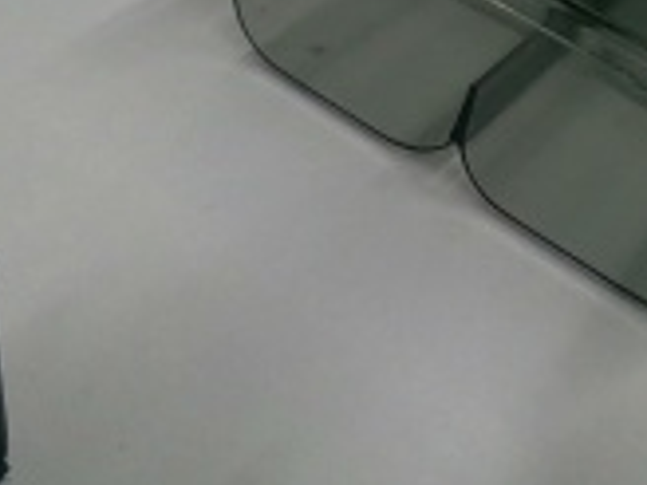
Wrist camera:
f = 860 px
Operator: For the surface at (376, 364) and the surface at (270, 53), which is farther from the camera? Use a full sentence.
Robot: Comparing the surface at (376, 364) with the surface at (270, 53), the object at greater depth is the surface at (270, 53).
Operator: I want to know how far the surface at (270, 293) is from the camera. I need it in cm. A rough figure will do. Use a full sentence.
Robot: The estimated depth of the surface at (270, 293) from the camera is 16 cm.
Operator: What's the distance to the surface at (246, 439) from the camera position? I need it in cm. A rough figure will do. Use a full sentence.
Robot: The camera's distance to the surface at (246, 439) comes out to 14 cm.
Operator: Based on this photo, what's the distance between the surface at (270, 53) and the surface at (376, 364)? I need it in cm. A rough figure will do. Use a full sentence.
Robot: The estimated distance from the surface at (376, 364) to the surface at (270, 53) is 8 cm.
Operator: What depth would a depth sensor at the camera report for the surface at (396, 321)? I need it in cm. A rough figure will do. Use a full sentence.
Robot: The surface at (396, 321) lies at roughly 16 cm from the camera.
